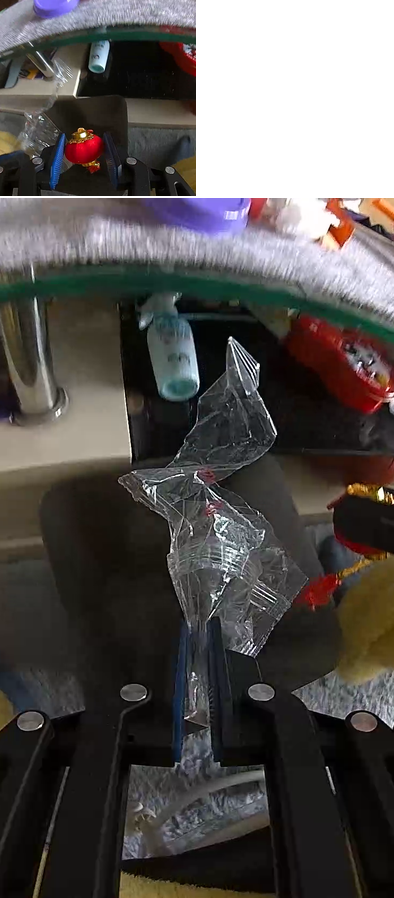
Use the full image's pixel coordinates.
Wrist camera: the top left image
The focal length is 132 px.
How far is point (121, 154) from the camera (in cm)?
8.8
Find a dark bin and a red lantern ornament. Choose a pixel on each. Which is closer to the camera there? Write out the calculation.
Dark bin: at (94, 113), depth ≈ 34.6 cm
Red lantern ornament: at (83, 150), depth ≈ 10.6 cm
Comparison: 10.6 < 34.6
Closer: red lantern ornament
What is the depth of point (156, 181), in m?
0.062
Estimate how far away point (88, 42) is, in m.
0.129
